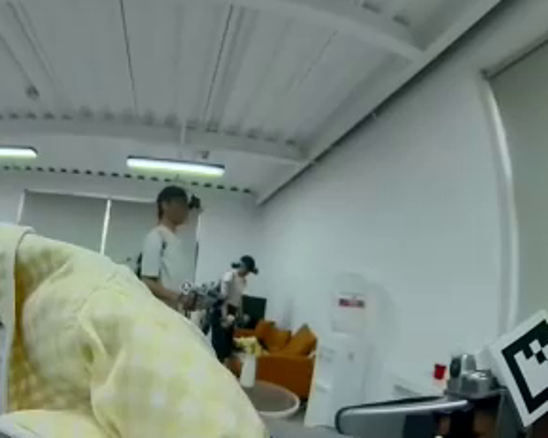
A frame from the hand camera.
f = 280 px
In this picture, how far from the camera is the spot at pixel column 376, row 316? A rough figure will do.
7 feet.
From this vantage point, how far off is the spot at pixel column 131, row 89? A rough figure will do.
8 feet.
Compute the depth of the spot at pixel column 29, row 110 in camera coordinates. A rough figure will do.
8 feet.
does the camera sit more than 13 feet from the spot at pixel column 397, row 80
No.
Looking at this photo, is the spot at pixel column 256, row 240 or the spot at pixel column 144, row 184 farther from where the picture was taken?
The spot at pixel column 256, row 240.
How far from the camera would you say the spot at pixel column 63, row 99 is? A rough figure will do.
8 feet.
